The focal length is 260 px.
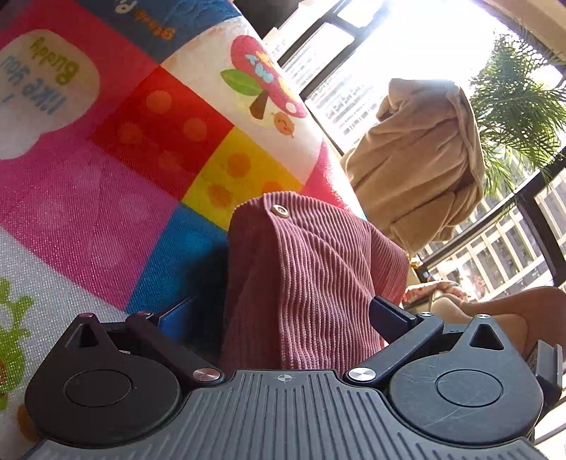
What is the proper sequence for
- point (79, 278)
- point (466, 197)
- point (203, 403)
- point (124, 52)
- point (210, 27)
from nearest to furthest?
point (203, 403) < point (79, 278) < point (124, 52) < point (210, 27) < point (466, 197)

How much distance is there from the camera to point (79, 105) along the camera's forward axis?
0.491 ft

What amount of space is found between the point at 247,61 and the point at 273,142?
100 mm

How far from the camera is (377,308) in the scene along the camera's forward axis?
0.12 metres

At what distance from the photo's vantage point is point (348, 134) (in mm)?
2323

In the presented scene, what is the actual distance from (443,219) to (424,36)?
2014 mm

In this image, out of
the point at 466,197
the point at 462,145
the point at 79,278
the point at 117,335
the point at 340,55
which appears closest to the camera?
the point at 117,335

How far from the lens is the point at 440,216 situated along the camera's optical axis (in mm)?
760

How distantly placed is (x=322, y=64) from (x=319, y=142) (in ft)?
8.56

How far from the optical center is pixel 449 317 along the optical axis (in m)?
0.74

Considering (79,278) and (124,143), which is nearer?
(79,278)

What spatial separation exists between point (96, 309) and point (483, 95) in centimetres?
191.2

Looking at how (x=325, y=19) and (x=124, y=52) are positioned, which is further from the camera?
(x=325, y=19)

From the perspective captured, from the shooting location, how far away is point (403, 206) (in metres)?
0.78

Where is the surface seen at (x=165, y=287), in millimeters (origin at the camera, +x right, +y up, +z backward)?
(-71, -32, -147)

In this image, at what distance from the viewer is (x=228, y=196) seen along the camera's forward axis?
22.6cm

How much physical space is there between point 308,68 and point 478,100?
185.8 centimetres

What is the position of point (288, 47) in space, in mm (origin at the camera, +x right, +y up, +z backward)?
(65, 2199, -2574)

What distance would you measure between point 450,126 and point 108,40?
82.3 centimetres

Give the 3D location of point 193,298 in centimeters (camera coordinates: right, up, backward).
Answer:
(-4.8, -3.5, -13.4)

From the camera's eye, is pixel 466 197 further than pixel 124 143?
Yes

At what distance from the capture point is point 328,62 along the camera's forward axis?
2.24 metres

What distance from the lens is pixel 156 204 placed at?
174 mm
